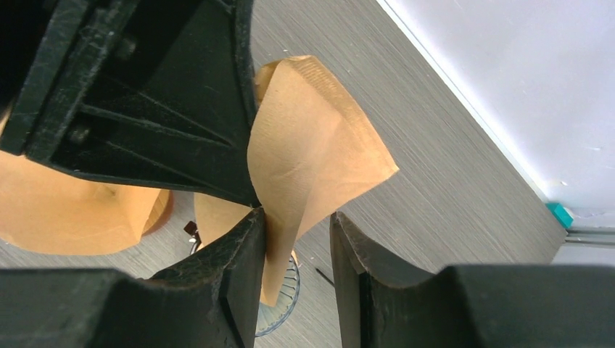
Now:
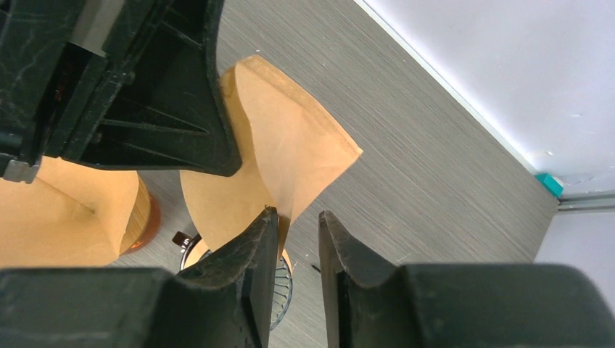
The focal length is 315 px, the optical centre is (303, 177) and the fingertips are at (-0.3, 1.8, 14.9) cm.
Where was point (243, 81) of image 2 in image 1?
[284, 82]
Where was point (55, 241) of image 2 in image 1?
[77, 218]
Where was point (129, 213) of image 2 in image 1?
[153, 200]
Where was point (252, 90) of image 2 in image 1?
[292, 94]
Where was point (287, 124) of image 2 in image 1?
[325, 132]
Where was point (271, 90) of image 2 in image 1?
[315, 97]
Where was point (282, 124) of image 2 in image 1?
[320, 131]
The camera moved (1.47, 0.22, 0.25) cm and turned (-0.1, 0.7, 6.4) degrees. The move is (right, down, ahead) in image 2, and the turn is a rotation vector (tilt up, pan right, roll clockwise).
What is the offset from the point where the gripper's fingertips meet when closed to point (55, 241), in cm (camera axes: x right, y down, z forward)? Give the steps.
Match in image 1: (77, 218)
Lens distortion: small
Without the rotation = (77, 218) rotated by (0.1, -0.7, -6.4) degrees = (77, 243)
Disparity in x = 77 − 55 = 22 px
Pixels from centre = 77 − 303 = -226 px
Depth = (focal length × move right − pixels from centre × move ahead) ÷ disparity = (315 × 1.47 − (-226) × 0.25) ÷ 22 = (463.05 − (-56.5)) ÷ 22 = 519.55 ÷ 22 = 23.6 cm
Right of the camera ≈ -18.9 cm
Down from the camera ≈ 4.8 cm
From the fingertips = (right, down, depth) − fingertips = (-18.9, 4.8, 23.6) − (-0.3, 1.8, 14.9) = (-18.6, 3.0, 8.7) cm
Would the fingertips close on that exact spot? no
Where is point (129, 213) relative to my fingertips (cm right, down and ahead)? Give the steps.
Match in image 1: (153, 200)
Lens distortion: small
Without the rotation = (153, 200) rotated by (0.1, -0.7, -6.4) degrees = (152, 216)
Disparity in x = 152 − 129 = 23 px
Pixels from centre = 152 − 303 = -151 px
Depth = (focal length × move right − pixels from centre × move ahead) ÷ disparity = (315 × 1.47 − (-151) × 0.25) ÷ 23 = (463.05 − (-37.75)) ÷ 23 = 500.8 ÷ 23 = 21.8 cm
Right of the camera ≈ -12.2 cm
Down from the camera ≈ 2.5 cm
From the fingertips = (right, down, depth) − fingertips = (-12.2, 2.5, 21.8) − (-0.3, 1.8, 14.9) = (-11.9, 0.7, 6.9) cm
Would the fingertips close on that exact spot? no
